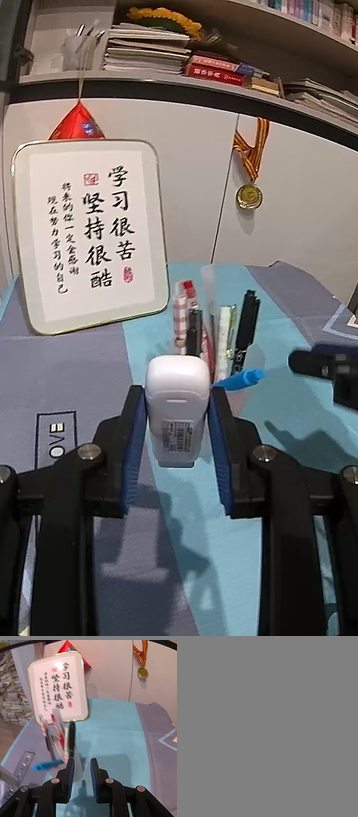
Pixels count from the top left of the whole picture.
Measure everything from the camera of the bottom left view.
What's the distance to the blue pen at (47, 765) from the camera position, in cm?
That's 13.1 centimeters.
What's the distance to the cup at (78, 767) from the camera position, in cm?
That's 18.8 centimeters.
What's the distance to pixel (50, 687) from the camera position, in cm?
That's 30.6 centimeters.
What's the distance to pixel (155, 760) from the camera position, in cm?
That's 22.3 centimeters.
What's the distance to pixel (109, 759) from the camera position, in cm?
That's 24.1 centimeters.
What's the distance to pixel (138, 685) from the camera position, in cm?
That's 51.1 centimeters.
